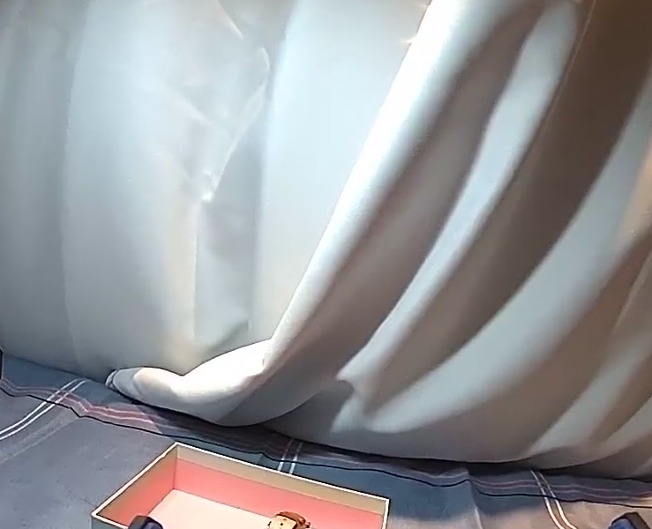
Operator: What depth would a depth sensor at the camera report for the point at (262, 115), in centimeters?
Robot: 54.5 cm
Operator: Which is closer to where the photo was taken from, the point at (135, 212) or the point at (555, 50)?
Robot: the point at (555, 50)
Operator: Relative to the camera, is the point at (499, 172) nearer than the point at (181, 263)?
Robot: yes
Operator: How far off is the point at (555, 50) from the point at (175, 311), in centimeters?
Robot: 50.1 cm
